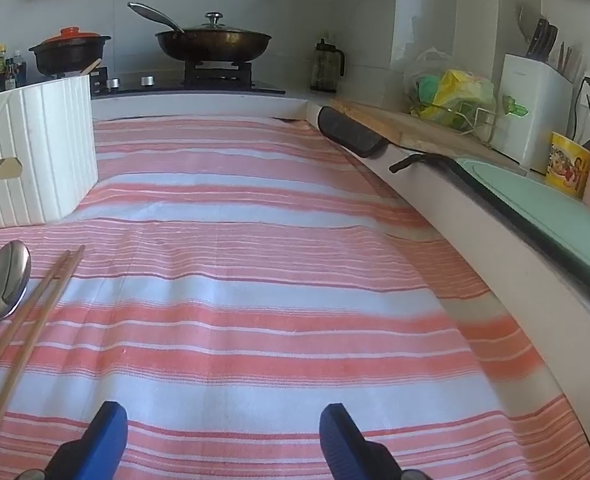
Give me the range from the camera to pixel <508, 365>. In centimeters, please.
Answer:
18.6 centimeters
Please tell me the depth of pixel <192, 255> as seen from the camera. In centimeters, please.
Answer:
23.7 centimeters
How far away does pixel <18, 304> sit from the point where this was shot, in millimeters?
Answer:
166 millimeters
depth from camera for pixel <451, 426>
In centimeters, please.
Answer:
14.4 centimeters
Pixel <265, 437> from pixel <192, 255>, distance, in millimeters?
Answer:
142 millimeters
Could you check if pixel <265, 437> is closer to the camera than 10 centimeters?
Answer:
No
